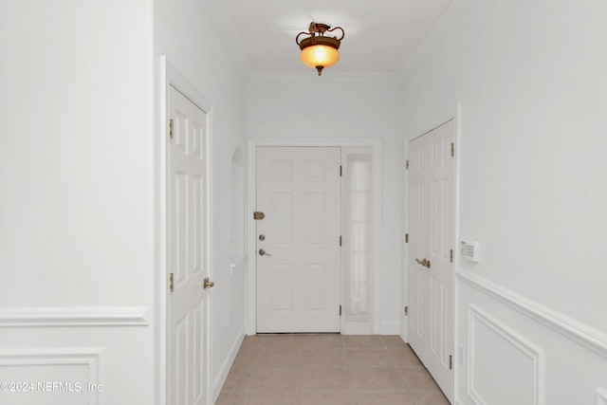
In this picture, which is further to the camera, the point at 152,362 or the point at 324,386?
the point at 324,386

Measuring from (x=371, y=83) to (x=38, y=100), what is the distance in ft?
10.3

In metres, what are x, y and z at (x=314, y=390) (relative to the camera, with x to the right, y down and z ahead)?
(0.08, 1.44, 2.79)

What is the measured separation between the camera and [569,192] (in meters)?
1.42

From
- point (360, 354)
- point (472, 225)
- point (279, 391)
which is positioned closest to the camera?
point (472, 225)

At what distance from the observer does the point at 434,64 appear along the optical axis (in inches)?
117

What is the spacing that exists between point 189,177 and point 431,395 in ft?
7.70

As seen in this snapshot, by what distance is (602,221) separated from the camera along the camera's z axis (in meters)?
1.26

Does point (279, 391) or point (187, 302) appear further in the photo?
point (279, 391)

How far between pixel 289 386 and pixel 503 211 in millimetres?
2030

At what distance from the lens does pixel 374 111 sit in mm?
3930

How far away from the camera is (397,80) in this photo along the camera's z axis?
3863mm

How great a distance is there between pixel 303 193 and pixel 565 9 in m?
2.80

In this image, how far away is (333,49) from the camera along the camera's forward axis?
8.27ft

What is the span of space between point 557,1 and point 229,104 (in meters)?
2.32

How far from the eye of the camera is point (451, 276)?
2619 millimetres

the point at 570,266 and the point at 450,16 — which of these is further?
the point at 450,16

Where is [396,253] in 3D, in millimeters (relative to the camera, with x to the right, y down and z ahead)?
(1009, 553, 3934)

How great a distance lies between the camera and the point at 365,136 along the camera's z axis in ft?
12.9

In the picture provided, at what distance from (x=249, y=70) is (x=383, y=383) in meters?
3.12

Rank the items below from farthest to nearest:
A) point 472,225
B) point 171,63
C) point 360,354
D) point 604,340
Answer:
point 360,354
point 472,225
point 171,63
point 604,340

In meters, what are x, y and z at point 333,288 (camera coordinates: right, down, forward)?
(0.33, 0.94, 3.98)

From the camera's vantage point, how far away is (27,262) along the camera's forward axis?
153 cm
